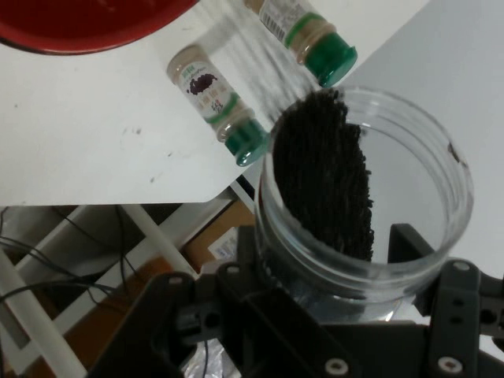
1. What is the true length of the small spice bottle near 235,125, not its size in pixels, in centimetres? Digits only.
10.7
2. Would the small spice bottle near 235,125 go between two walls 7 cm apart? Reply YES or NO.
YES
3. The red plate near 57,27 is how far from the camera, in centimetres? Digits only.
20.3
